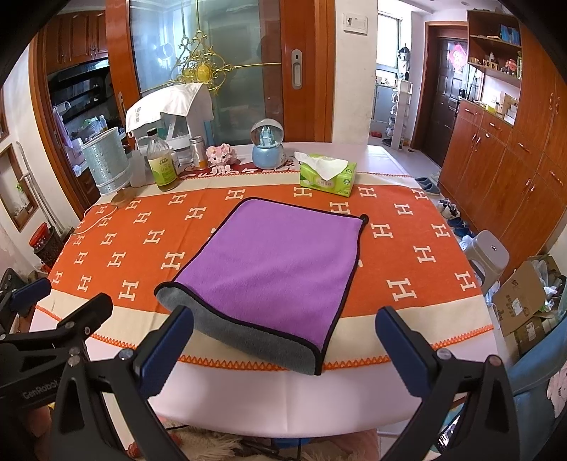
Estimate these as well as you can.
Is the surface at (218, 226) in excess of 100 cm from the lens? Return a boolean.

False

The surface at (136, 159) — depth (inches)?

22.7

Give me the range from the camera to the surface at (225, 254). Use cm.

40.5

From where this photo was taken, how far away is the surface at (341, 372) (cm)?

25.8

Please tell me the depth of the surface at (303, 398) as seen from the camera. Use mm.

236

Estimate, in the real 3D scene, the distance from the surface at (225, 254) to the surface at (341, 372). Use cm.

28.9

